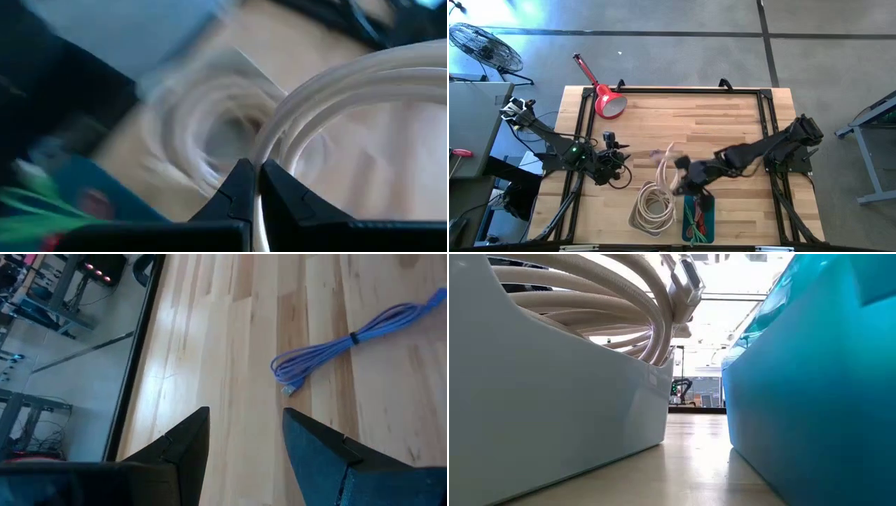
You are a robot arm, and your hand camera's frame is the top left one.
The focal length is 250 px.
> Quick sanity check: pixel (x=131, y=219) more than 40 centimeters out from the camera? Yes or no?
No.
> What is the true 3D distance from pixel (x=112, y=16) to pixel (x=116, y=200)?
approx 34.6 centimeters
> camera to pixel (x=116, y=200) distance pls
Its depth is about 26.2 centimeters.
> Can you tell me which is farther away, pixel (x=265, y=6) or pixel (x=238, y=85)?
Pixel (x=265, y=6) is the farther one.
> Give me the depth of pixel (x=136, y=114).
Roughly 35.3 centimeters.
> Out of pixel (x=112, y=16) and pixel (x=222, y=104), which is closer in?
The nearer one is pixel (x=222, y=104).
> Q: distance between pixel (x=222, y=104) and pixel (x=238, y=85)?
The distance is about 3.1 centimeters.
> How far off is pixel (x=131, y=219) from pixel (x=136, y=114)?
Estimated: 15.1 centimeters.
